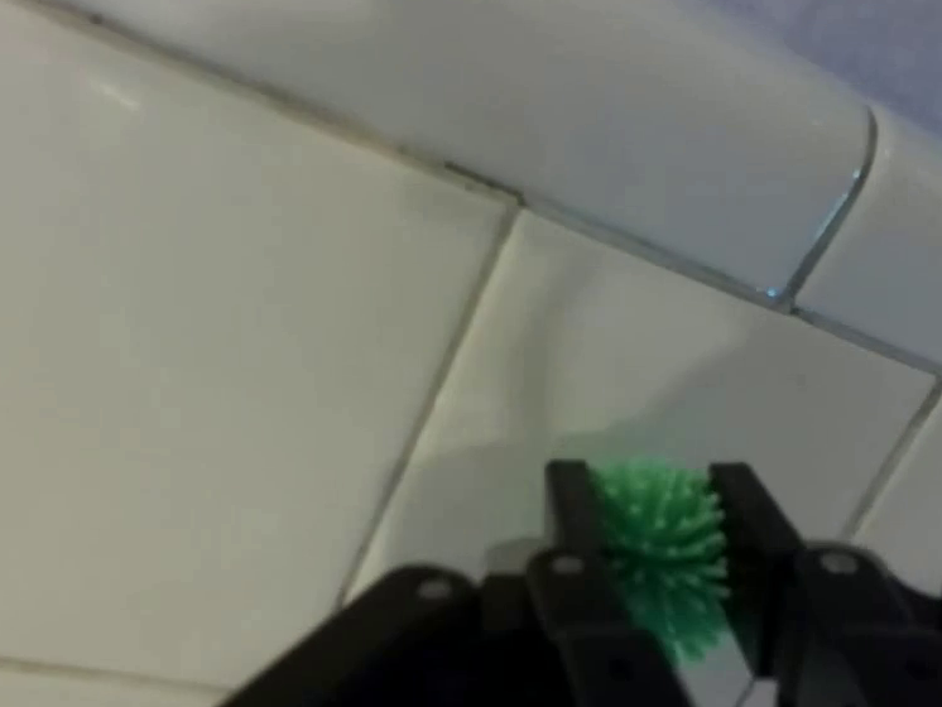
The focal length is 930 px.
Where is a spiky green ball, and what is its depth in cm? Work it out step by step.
Location: (661, 504)
Edge pixels: (650, 461), (689, 660)
Size in the image = √((689 - 650)² + (660 - 461)²) = 203 px
Actual size ≈ 3.5 cm
Depth = focal length · actual size / size in the image = 930 · 3.5 / 203 = 16.0 cm
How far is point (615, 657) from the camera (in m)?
0.099
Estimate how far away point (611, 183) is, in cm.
16.2
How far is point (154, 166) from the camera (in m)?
0.139
